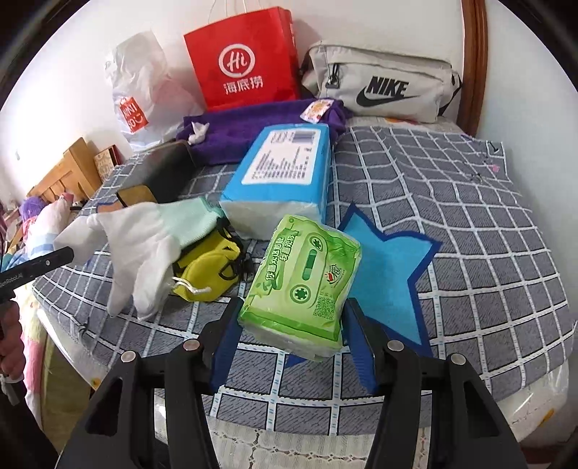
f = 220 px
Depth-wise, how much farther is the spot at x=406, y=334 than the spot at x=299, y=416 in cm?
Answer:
It's 2.5 cm farther away.
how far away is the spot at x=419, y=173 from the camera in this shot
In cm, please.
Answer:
Depth: 26.0 cm.
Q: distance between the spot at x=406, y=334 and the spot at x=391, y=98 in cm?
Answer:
They're about 45.1 cm apart.
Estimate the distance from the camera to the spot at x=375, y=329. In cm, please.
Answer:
8.6 cm from the camera.
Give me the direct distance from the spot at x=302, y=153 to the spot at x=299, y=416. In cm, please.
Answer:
~23.2 cm
